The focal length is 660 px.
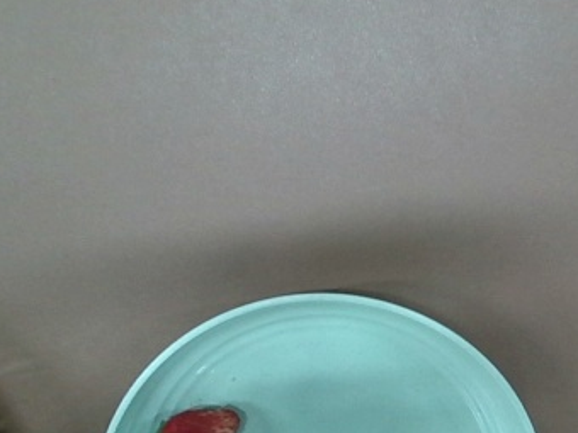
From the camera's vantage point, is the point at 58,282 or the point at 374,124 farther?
the point at 58,282

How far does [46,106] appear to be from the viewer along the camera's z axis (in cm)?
29.8

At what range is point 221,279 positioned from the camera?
0.299 meters

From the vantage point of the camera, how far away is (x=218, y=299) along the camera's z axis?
0.300m

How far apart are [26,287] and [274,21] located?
15.9 centimetres

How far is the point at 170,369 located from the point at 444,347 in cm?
11.7

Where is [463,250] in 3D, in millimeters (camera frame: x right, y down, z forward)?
(78, 15, 286)

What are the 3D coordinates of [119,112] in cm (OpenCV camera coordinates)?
(-7.0, -4.3, 29.5)

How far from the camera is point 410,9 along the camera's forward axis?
0.912ft

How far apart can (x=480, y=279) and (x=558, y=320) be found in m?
0.042

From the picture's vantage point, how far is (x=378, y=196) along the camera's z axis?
0.288 m

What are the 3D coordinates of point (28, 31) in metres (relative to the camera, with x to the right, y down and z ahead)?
(-0.106, -0.076, 0.295)

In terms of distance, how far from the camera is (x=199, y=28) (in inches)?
11.34

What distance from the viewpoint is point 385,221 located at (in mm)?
289

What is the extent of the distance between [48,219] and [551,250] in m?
0.222

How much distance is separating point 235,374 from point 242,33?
0.148 meters

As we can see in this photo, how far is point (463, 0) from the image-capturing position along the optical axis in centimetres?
27.5

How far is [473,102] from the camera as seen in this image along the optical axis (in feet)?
0.916

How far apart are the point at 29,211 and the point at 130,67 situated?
7.6cm

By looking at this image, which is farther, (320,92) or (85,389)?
(85,389)
